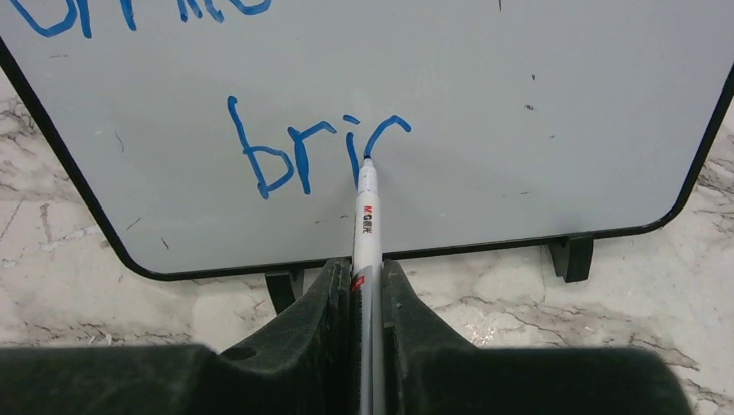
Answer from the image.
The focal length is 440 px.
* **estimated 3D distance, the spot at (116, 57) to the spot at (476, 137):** 15 centimetres
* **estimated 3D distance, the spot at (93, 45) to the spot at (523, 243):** 21 centimetres
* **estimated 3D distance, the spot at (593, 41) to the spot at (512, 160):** 6 centimetres
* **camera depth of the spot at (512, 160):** 20 centimetres
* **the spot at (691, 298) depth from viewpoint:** 24 centimetres
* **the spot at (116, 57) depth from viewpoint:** 17 centimetres
